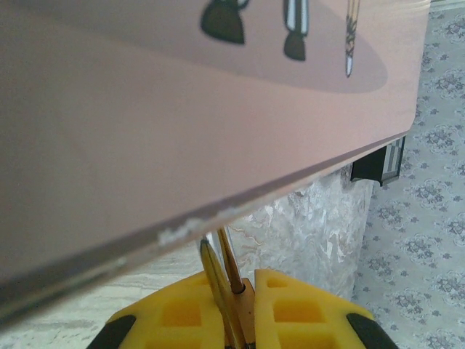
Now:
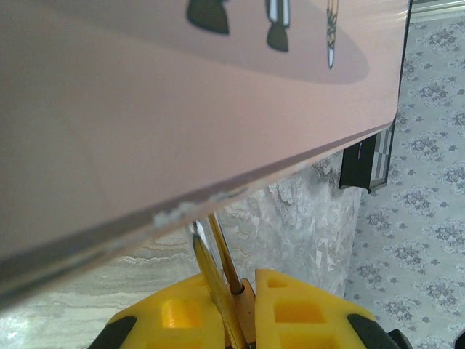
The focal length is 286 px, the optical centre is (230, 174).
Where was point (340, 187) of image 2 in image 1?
[352, 180]
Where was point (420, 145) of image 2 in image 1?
[434, 138]
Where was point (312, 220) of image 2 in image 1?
[323, 212]
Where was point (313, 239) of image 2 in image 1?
[324, 230]
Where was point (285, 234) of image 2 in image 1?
[297, 224]
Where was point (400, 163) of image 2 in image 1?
[413, 156]
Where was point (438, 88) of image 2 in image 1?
[454, 79]
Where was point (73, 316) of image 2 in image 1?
[103, 293]
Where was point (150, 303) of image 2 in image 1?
on the gripper
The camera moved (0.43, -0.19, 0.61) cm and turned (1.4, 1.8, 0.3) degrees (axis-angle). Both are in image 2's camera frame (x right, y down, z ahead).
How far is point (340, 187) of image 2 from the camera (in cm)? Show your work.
Same point in image 1: (352, 180)
Lens distortion: small
Without the rotation = (352, 180) rotated by (-1.4, -1.8, -0.3) degrees = (342, 186)
Disparity in x = 342 − 340 = 2 px, too small to triangulate
Estimated depth ≈ 42.3 cm
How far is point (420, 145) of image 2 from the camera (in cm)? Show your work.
Same point in image 1: (434, 138)
Lens distortion: small
Without the rotation = (434, 138) rotated by (-1.4, -1.8, -0.3) degrees = (420, 145)
Disparity in x = 420 − 420 = 0 px, too small to triangulate
Estimated depth ≈ 127.5 cm
